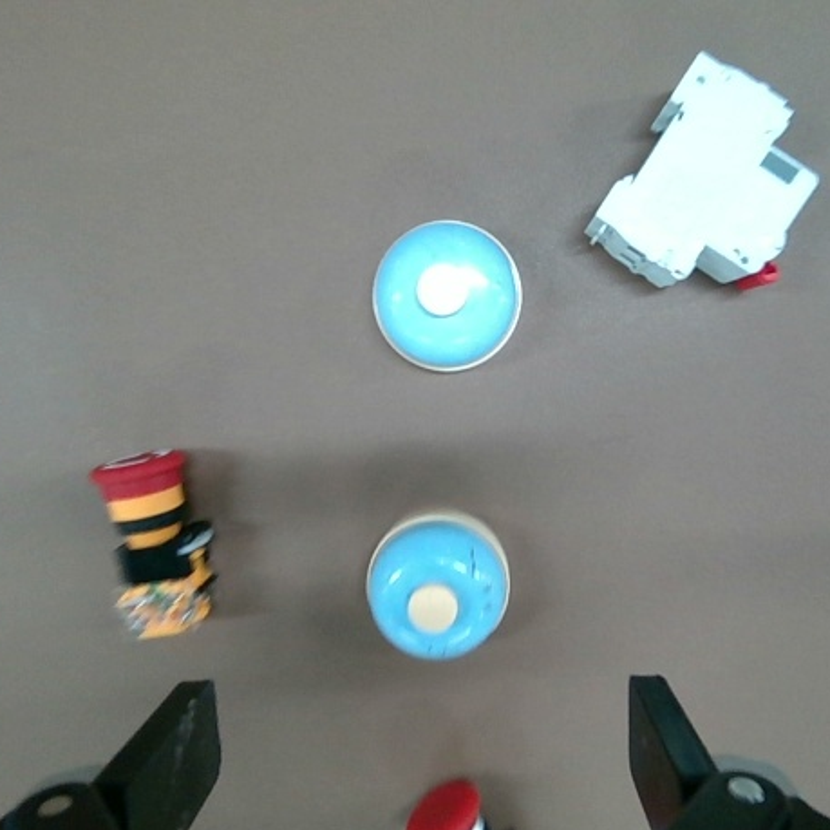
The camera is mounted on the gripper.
<question>In image pixel coordinates, with x growing rightward, does the white circuit breaker at (x=700, y=172) have a smaller x value than the red push button at (x=447, y=823)?</question>
<answer>no</answer>
<question>If you flipped this picture across its vertical axis, on which side of the red push button at (x=447, y=823) would the white circuit breaker at (x=700, y=172) be: right or left?</question>
<answer>left</answer>
<question>With image rows numbered from the top starting at zero, is the row number of the red push button at (x=447, y=823) smaller than that of the white circuit breaker at (x=700, y=172)?</question>
<answer>no</answer>
